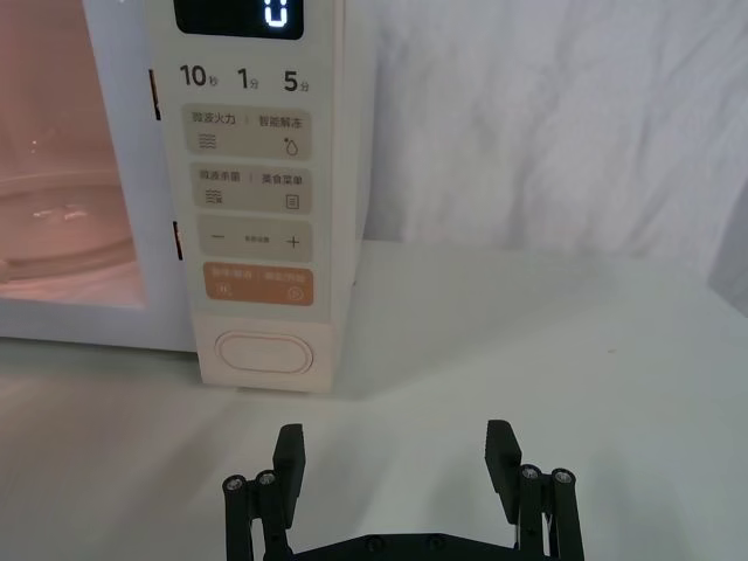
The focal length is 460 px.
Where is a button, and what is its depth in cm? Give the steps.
Pixel: (267, 353)
Edges: (216, 350), (312, 355)
Span in the image = sqrt((312 - 216)^2 + (355 - 350)^2) = 96 px
True span ≈ 5.6 cm
Depth = focal length * true span / span in the image = 460 * 5.6 / 96 = 26.8 cm
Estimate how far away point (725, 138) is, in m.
0.53
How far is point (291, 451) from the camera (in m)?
0.16
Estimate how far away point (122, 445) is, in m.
0.25
